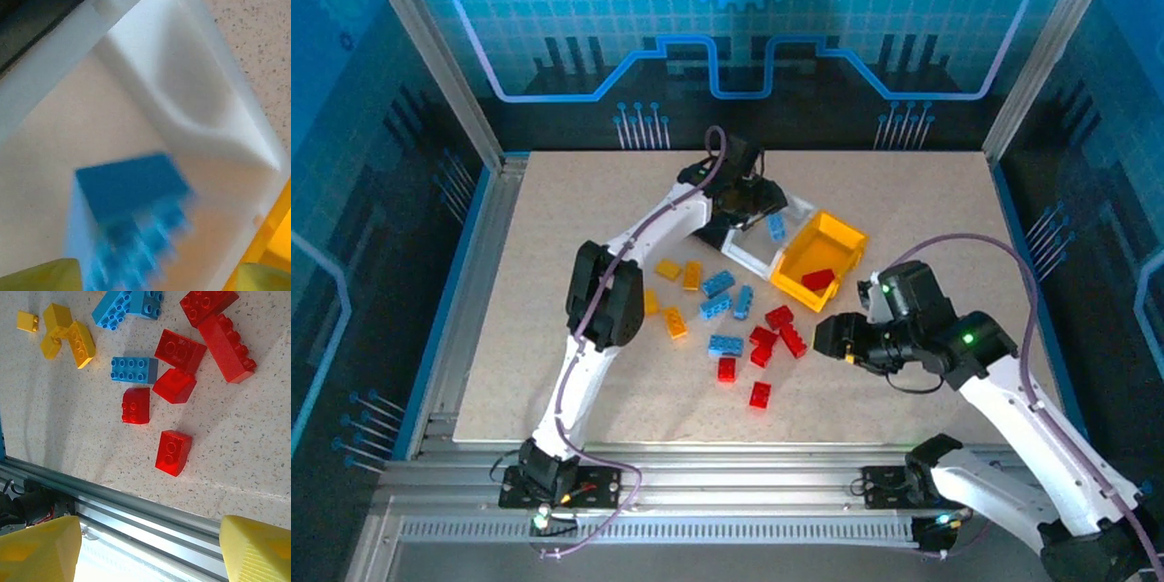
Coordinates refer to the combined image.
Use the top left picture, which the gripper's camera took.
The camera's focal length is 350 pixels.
Relative to the TCP, is the white bin at (216, 116) off to the right? Yes or no?
Answer: Yes
how far is the white bin at (216, 116) off the gripper line vertically in the hand cam
Answer: Nudge it 15 millimeters up.
How far forward of the tool tip is the white bin at (216, 116), along the tool axis?
Answer: 82 millimeters from the fingertips.
